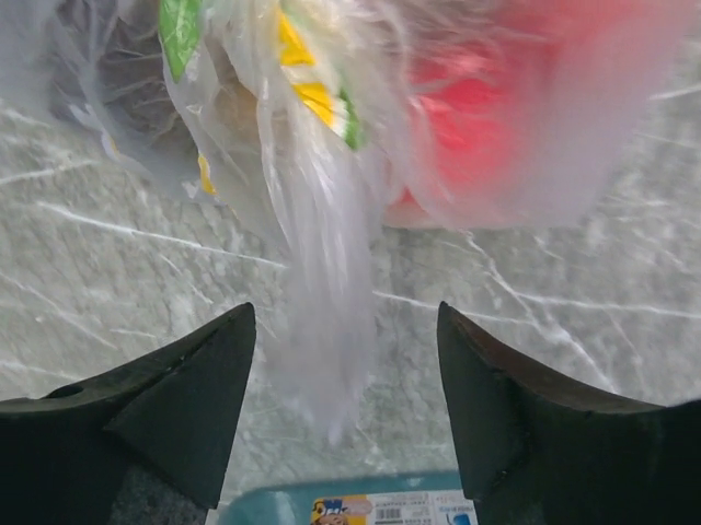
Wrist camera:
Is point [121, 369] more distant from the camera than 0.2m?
no
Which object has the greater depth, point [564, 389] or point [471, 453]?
Point [471, 453] is deeper.
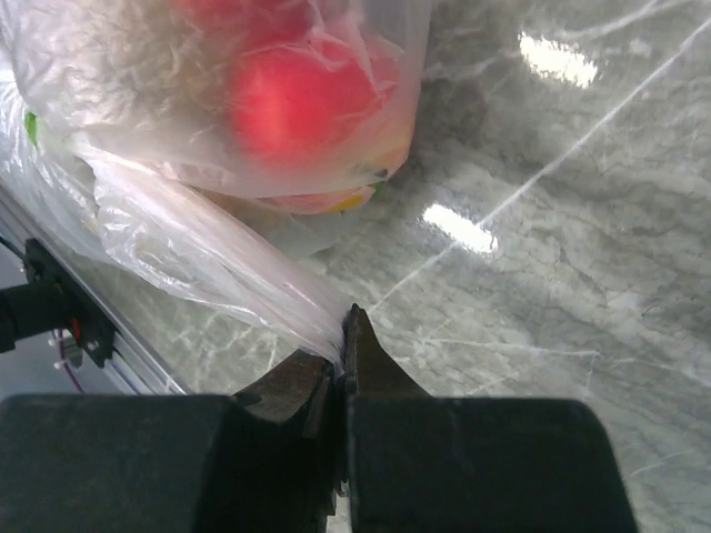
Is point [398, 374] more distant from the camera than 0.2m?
no
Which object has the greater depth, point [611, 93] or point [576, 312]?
Point [576, 312] is deeper.
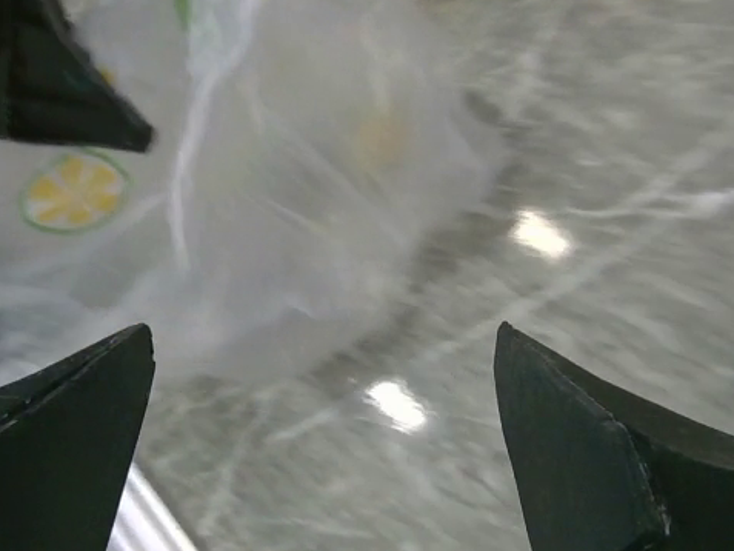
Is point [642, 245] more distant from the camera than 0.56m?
no
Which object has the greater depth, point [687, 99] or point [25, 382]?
Point [687, 99] is deeper.
